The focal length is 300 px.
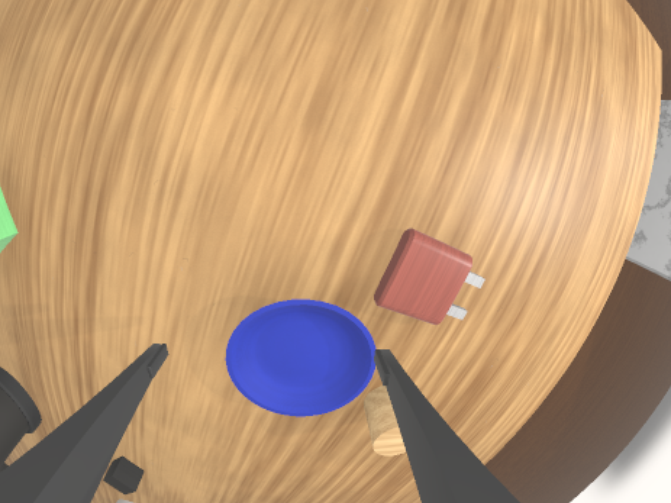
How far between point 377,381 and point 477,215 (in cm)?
12.3

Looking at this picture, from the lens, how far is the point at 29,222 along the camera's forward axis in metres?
0.13

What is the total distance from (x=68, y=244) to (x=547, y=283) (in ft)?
1.08

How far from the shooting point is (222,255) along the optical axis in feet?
0.51

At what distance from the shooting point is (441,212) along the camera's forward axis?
16.1cm

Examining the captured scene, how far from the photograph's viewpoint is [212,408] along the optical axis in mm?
187

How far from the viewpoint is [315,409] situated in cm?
17.6

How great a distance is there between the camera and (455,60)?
0.14 m

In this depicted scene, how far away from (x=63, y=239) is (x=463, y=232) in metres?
0.25

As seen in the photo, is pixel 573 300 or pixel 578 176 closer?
pixel 578 176

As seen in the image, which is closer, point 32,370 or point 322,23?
point 322,23

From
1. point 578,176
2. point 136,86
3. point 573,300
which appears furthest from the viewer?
point 573,300

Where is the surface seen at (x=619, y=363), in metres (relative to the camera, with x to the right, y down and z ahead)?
(1.775, 0.664, 1.213)

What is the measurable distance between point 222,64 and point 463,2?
0.14m

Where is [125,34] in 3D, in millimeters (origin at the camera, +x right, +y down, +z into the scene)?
(-112, -123, 109)

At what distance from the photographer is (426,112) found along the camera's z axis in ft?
0.47

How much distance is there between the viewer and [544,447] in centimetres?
133.8
